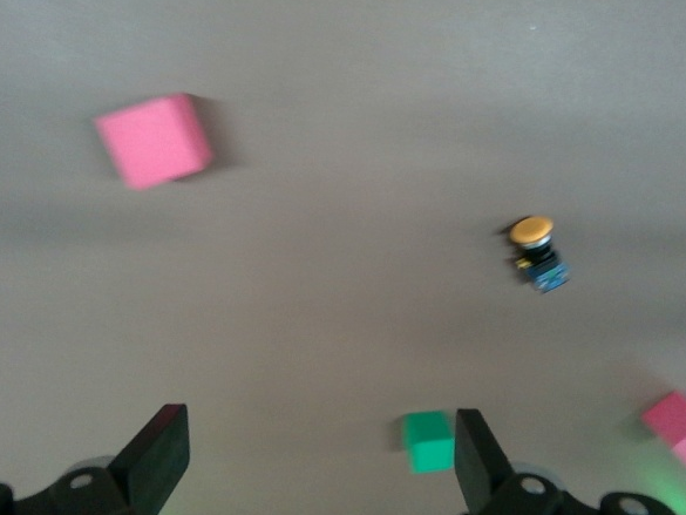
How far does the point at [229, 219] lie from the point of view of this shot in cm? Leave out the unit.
45.3
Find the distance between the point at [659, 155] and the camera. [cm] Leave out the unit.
47.6
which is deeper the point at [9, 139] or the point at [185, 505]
point at [185, 505]
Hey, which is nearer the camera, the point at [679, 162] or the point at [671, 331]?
point at [679, 162]
